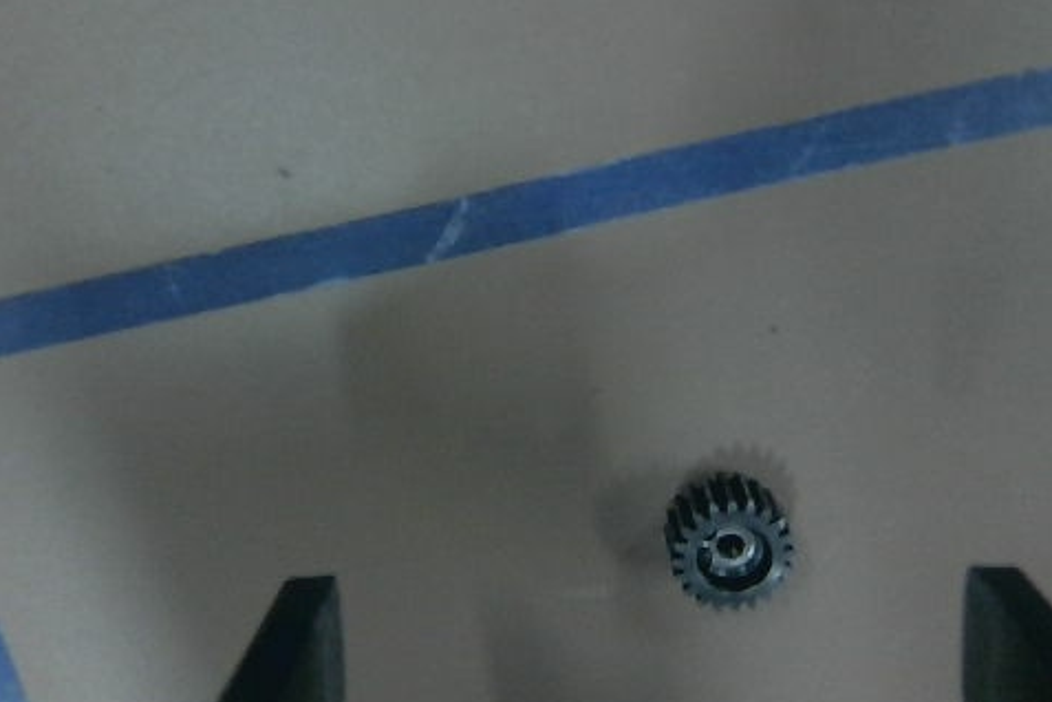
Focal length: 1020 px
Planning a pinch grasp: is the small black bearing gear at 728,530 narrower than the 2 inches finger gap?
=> Yep.
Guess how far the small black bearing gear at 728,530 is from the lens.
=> About 18.2 centimeters from the camera.
